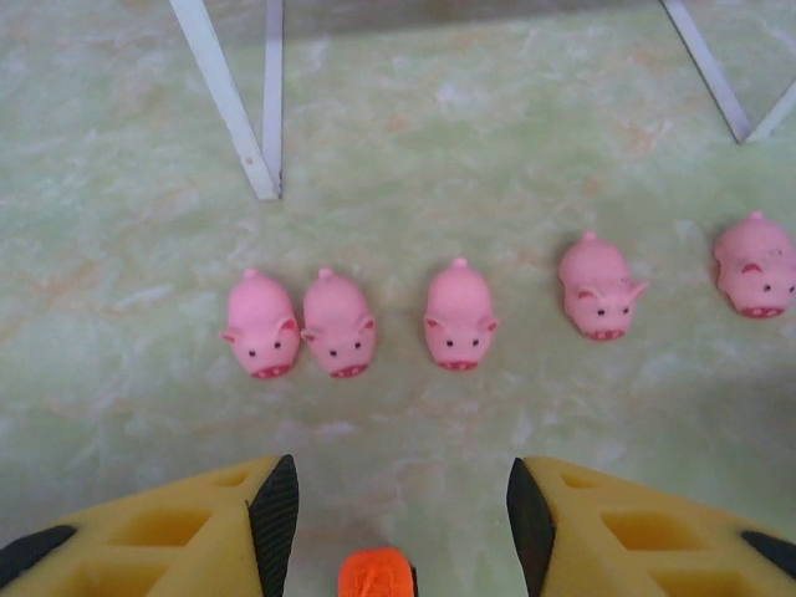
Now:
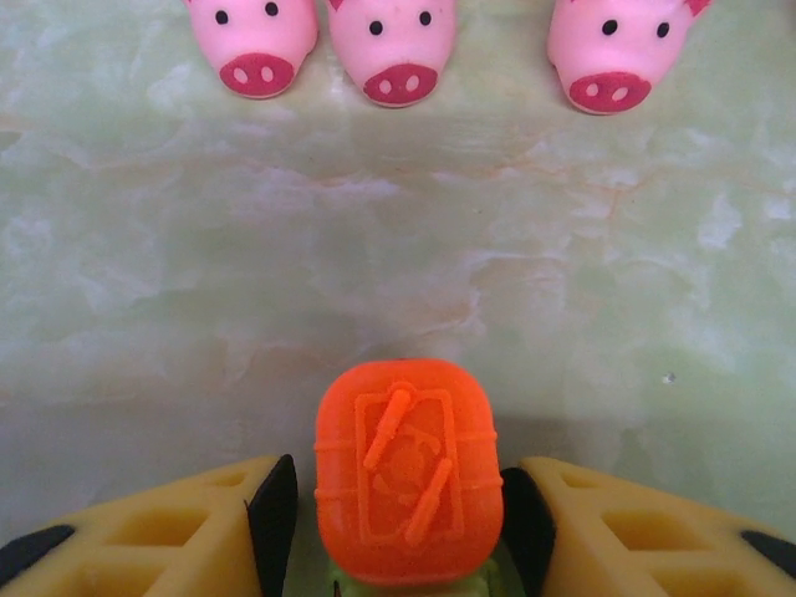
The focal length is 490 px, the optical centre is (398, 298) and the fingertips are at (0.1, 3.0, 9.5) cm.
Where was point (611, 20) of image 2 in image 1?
[449, 341]
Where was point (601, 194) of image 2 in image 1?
[460, 419]
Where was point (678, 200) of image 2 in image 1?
[500, 419]
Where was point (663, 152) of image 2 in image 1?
[492, 389]
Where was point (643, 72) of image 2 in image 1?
[471, 360]
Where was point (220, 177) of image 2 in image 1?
[255, 429]
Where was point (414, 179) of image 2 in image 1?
[361, 420]
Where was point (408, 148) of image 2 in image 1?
[357, 402]
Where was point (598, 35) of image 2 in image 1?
[445, 346]
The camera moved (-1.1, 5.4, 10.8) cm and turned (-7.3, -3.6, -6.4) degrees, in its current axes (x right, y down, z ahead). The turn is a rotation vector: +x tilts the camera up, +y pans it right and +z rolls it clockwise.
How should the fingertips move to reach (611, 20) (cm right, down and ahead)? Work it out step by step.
Same point in image 1: (449, 341)
Lens distortion: small
Without the rotation = (449, 341) rotated by (7.3, 3.6, 6.4) degrees = (478, 286)
Parallax in y = 286 − 20 = 266 px
Pixels from centre = 286 − 298 = -12 px
Depth = (focal length × move down − pixels from centre × move ahead) / parallax = (490 × 5.4 − (-12) × 10.8) / 266 = (2646 − (-129.6)) / 266 = 2775.6 / 266 = 10.4 cm
Right of the camera = (x − centre x) × depth / focal length = (611 − 398) × 10.4 / 490 = 4.5 cm
Down from the camera = (y − centre y) × depth / focal length = (20 − 298) × 10.4 / 490 = -5.9 cm
From the fingertips = (right, down, depth) − fingertips = (4.5, -5.9, 10.4) − (0.1, 3.0, 9.5) = (4.4, -8.9, 0.9) cm
Would the fingertips close on that exact spot? no
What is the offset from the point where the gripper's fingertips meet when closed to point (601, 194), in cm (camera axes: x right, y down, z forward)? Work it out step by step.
Same point in image 1: (460, 419)
Lens distortion: small
Without the rotation = (460, 419) rotated by (7.3, 3.6, 6.4) degrees = (479, 363)
Parallax in y = 363 − 194 = 169 px
Pixels from centre = 363 − 298 = 65 px
Depth = (focal length × move down − pixels from centre × move ahead) / parallax = (490 × 5.4 − 65 × 10.8) / 169 = (2646 − 702) / 169 = 1944 / 169 = 11.5 cm
Right of the camera = (x − centre x) × depth / focal length = (601 − 398) × 11.5 / 490 = 4.8 cm
Down from the camera = (y − centre y) × depth / focal length = (194 − 298) × 11.5 / 490 = -2.4 cm
From the fingertips = (right, down, depth) − fingertips = (4.8, -2.4, 11.5) − (0.1, 3.0, 9.5) = (4.7, -5.4, 2.0) cm
Would the fingertips close on that exact spot? no
